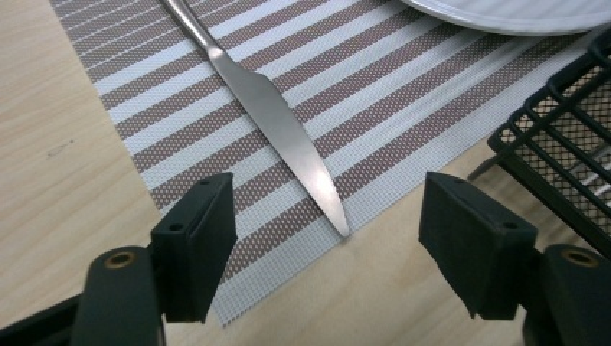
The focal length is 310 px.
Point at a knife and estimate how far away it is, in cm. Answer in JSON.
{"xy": [278, 123], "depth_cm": 15.9}
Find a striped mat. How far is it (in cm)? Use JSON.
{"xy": [402, 108], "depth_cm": 16.8}
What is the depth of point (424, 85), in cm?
17.4
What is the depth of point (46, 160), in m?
0.155
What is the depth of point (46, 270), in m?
0.134
